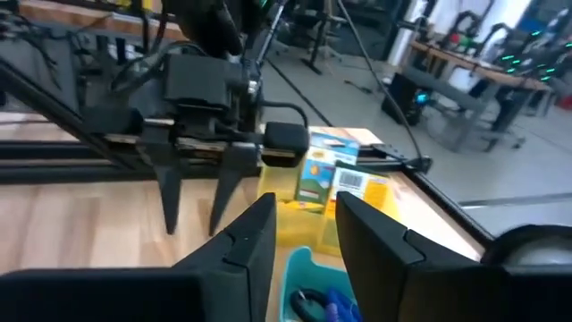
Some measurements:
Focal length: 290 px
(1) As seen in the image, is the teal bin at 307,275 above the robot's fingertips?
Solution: no
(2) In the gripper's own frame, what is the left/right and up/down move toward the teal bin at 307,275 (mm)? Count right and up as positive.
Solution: 13, -168
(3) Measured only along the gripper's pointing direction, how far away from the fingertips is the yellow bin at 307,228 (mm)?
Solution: 211
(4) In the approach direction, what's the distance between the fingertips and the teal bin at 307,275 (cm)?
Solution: 14.9
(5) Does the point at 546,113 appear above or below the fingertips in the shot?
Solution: above
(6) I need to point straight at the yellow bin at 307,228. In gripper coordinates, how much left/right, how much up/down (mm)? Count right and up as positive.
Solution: 17, -150
